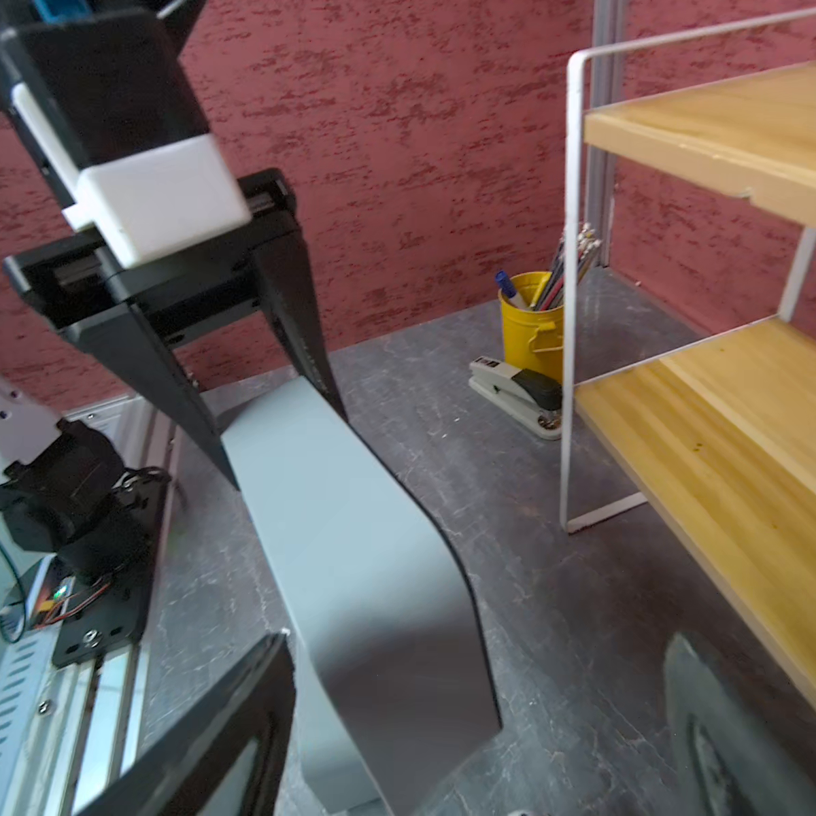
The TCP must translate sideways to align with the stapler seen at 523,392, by 6 cm right.
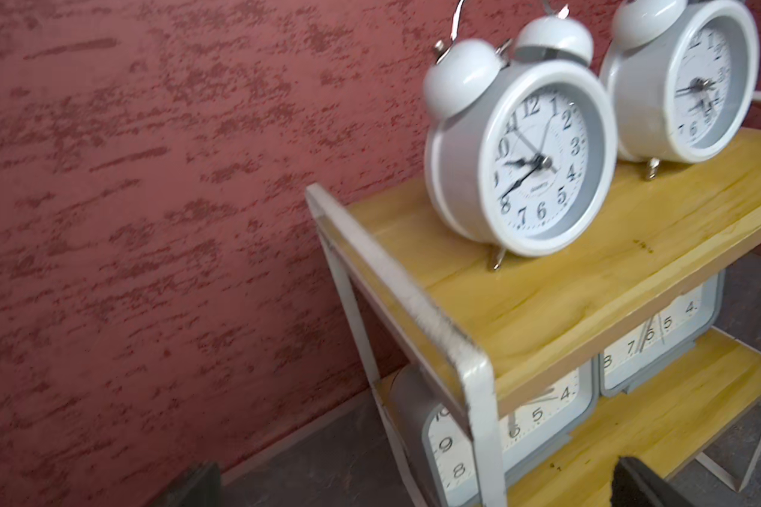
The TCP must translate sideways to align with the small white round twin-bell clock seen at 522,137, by 5 cm right.
